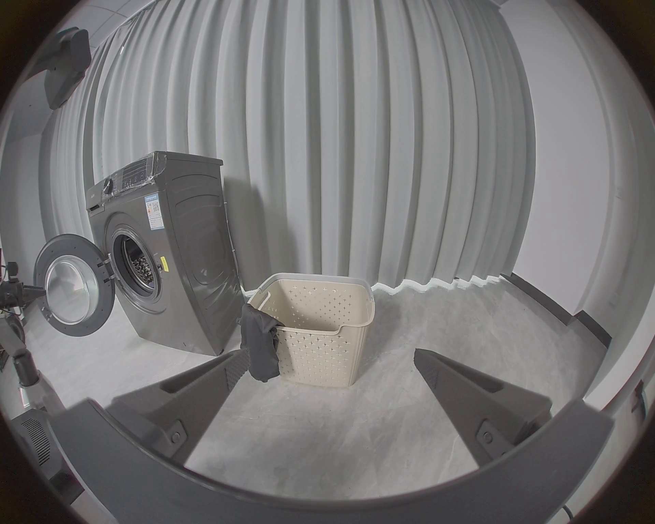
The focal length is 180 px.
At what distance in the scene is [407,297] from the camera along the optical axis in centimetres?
114.7

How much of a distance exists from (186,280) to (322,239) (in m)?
0.781

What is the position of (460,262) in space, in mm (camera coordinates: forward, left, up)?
(1187, -1022, -7)

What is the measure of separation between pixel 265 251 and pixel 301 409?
869 millimetres

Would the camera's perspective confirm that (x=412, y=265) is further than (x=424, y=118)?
Yes

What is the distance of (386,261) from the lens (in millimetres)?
1168

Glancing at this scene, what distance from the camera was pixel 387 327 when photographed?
896mm

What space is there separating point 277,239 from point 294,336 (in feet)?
2.338

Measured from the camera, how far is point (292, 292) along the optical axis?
730 millimetres

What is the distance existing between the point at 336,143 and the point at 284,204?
46.2 cm

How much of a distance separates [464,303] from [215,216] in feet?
5.172

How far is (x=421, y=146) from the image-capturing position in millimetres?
873

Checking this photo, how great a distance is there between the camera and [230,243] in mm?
851

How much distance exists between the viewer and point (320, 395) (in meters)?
0.567

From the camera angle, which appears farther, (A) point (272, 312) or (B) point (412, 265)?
(B) point (412, 265)

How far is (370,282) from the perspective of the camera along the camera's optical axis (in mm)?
1206

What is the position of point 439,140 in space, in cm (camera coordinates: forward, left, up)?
(81.8, -66.0, 71.9)

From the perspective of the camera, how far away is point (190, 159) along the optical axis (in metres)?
0.495

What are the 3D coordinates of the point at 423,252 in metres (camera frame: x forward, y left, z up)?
(1.142, -0.656, 0.063)

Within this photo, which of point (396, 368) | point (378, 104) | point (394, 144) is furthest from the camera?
point (394, 144)

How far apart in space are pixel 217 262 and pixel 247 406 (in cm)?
61.5

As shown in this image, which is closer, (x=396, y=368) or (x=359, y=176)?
(x=396, y=368)

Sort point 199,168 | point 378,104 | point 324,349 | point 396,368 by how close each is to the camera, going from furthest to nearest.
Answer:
point 378,104, point 396,368, point 199,168, point 324,349
